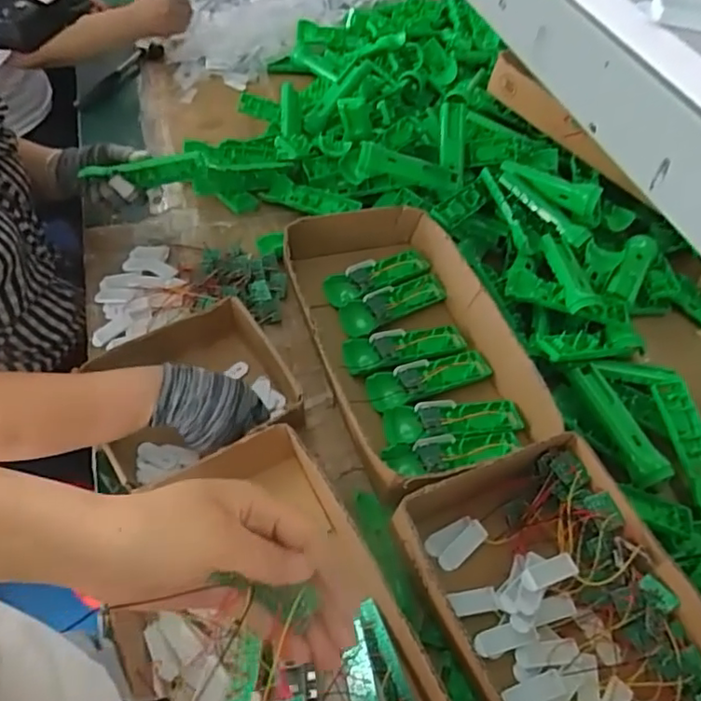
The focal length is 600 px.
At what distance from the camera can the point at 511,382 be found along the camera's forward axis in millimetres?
738

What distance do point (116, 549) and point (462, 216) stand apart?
2.500ft

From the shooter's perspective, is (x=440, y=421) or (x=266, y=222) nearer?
(x=440, y=421)

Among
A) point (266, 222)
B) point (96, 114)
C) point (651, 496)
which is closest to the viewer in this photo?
point (651, 496)

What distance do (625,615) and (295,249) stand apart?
0.612m

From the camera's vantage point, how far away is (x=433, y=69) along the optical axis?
1243mm

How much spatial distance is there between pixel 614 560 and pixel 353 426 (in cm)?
28.8

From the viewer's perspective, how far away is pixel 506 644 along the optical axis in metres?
0.531

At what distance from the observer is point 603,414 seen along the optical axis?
2.441ft

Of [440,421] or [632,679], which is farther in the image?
[440,421]

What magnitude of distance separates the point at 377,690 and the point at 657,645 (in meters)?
0.261

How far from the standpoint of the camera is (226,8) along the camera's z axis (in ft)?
4.655

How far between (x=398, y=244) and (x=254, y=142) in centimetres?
30.3

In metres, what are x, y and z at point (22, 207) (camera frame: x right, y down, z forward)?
(-0.439, -0.192, 0.807)

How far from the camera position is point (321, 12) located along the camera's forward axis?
1.384 m

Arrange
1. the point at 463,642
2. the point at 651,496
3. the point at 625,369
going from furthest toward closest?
the point at 625,369
the point at 651,496
the point at 463,642

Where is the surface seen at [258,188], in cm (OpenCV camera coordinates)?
(-14.7, -26.0, 96.6)

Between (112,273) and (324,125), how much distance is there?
0.471 metres

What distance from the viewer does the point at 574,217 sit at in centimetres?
94.5

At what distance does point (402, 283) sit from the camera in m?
0.857

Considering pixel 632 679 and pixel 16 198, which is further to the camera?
pixel 16 198

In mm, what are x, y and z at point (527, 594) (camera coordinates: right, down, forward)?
(159, 219, 540)

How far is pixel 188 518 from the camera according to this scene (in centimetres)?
29.1
